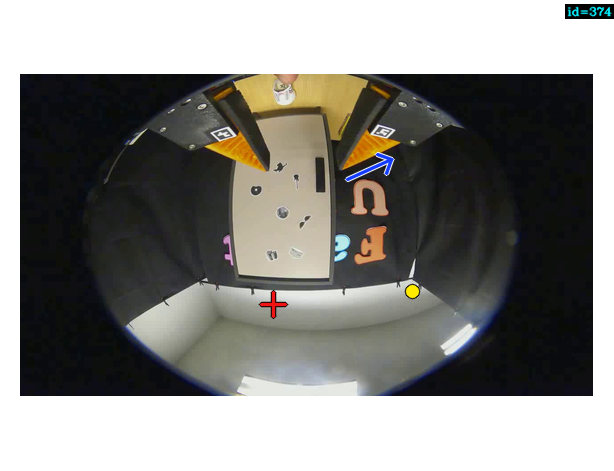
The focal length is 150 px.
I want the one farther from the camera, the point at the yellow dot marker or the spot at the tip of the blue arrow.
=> point at the yellow dot marker
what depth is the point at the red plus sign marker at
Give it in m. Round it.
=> 1.54
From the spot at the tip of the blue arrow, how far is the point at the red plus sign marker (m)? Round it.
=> 2.09
